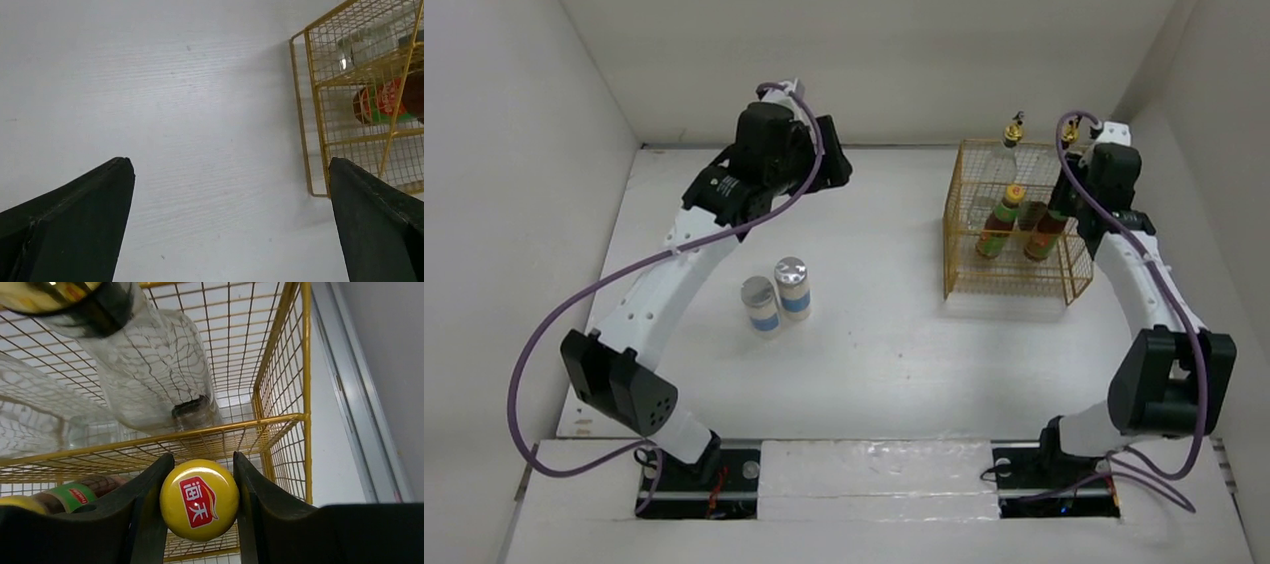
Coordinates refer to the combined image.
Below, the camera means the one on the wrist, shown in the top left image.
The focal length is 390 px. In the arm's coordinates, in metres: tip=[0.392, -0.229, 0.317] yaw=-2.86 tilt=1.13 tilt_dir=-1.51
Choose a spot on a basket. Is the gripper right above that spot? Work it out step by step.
Basket: pixel (315, 110)
Where the gripper would land: (124, 187)
Error right in the image: about 0.221 m
Error up in the image: about 0.094 m
Image right, in the arm's axes = (cos(yaw), sin(yaw)) = (cos(-2.86), sin(-2.86)) = (-0.961, -0.278)
Image up, in the arm's axes = (-sin(yaw), cos(yaw)) = (0.278, -0.961)
Move = error right * image right + error up * image up = 0.221 * (-0.961, -0.278) + 0.094 * (0.278, -0.961) = (-0.186, -0.152) m
Target = tip + move = (0.392, -0.229) + (-0.186, -0.152) = (0.206, -0.381) m
Length of the move = sqrt((-0.186)^2 + (-0.152)^2) = 0.240 m
Lined up (within 0.02 m)? 0.240 >= 0.02, so no
